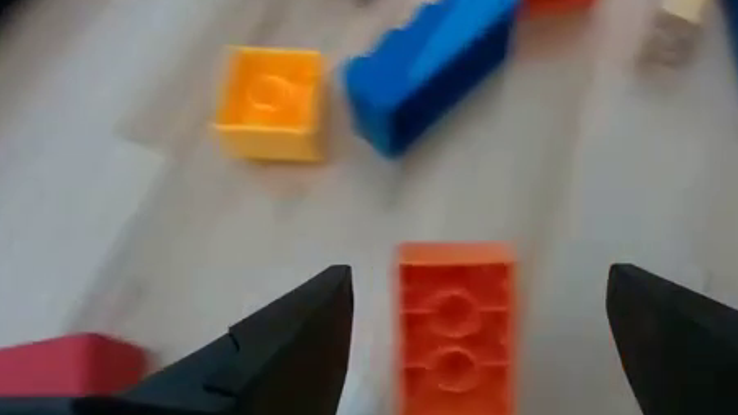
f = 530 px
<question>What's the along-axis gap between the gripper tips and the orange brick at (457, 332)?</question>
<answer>approximately 2.2 centimeters</answer>
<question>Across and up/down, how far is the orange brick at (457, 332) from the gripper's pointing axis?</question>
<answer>0.3 centimeters left / 2.5 centimeters down</answer>
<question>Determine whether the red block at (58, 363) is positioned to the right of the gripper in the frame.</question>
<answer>no</answer>
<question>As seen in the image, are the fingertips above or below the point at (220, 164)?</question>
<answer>below</answer>
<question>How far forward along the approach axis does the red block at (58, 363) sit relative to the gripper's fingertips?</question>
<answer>approximately 1.1 centimeters</answer>
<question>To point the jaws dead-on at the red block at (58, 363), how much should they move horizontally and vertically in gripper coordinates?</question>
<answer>10.2 centimeters left / 2.7 centimeters down</answer>
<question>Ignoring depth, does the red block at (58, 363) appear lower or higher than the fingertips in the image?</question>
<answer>lower</answer>
